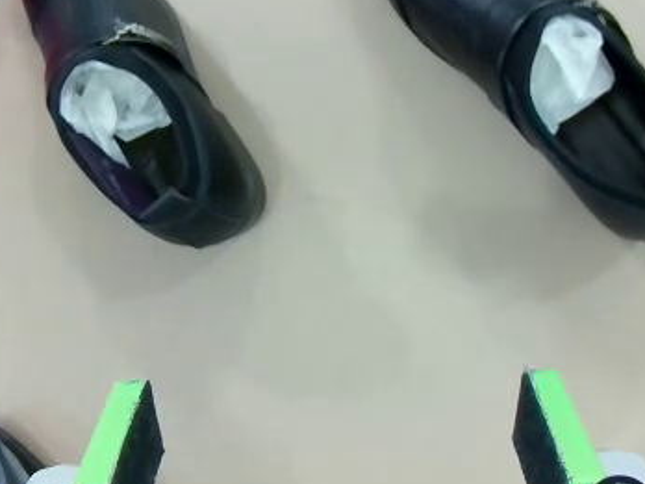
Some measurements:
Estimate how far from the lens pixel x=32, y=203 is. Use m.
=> 0.477 metres
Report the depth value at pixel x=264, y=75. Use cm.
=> 43.1 centimetres
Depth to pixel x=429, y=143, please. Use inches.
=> 16.0 inches
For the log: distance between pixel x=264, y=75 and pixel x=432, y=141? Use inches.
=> 4.7 inches
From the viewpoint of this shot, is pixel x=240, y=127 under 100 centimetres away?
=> yes
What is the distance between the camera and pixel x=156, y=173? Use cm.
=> 40.5 centimetres
